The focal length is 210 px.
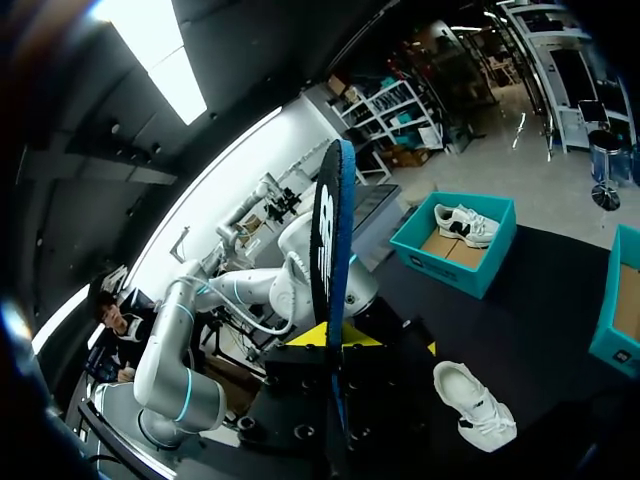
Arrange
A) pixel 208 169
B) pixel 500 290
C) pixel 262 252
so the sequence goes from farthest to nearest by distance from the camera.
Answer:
pixel 208 169
pixel 262 252
pixel 500 290

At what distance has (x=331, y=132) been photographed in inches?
174.73

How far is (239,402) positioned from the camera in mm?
1014

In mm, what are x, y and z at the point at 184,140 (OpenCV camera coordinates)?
(-3118, -2175, 3083)

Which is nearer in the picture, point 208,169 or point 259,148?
point 208,169

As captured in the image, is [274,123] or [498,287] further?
[274,123]

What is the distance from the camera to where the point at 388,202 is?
139.7cm

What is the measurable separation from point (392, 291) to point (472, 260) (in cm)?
32.1

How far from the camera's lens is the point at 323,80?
3.94 metres

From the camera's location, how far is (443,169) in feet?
8.69

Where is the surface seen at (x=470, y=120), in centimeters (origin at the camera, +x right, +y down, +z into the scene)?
(284.7, -266.1, 318.1)

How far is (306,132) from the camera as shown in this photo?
4280 millimetres

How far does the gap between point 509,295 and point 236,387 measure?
163.1cm

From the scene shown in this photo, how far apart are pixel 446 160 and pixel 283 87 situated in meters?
3.84

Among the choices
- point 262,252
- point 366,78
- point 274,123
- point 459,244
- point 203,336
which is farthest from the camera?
point 274,123

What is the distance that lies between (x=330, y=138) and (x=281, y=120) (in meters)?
1.23

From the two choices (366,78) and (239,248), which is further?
(239,248)

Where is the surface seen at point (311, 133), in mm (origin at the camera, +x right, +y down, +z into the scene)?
(-562, -2587, 4319)

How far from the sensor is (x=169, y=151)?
2.89 meters

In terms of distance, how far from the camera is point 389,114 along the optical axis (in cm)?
338.4

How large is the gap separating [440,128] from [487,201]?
9.802ft

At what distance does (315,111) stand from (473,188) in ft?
12.96

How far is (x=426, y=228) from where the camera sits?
31.99 inches
